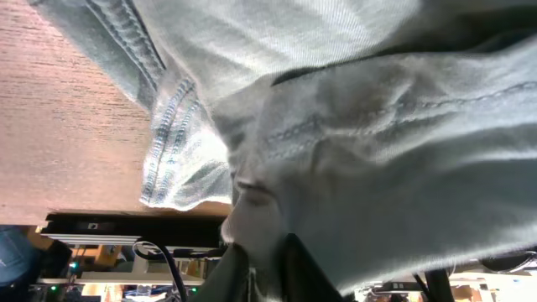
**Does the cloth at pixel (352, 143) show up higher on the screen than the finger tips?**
Yes.

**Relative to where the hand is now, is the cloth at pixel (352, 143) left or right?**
I'd say right.

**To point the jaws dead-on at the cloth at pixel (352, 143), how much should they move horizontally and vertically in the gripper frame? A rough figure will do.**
Shift 4cm right and 2cm up.

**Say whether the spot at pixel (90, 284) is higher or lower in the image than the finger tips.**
The spot at pixel (90, 284) is lower in the image.

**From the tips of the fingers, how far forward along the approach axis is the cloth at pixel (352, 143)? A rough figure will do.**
Roughly 4cm ahead of the tips.

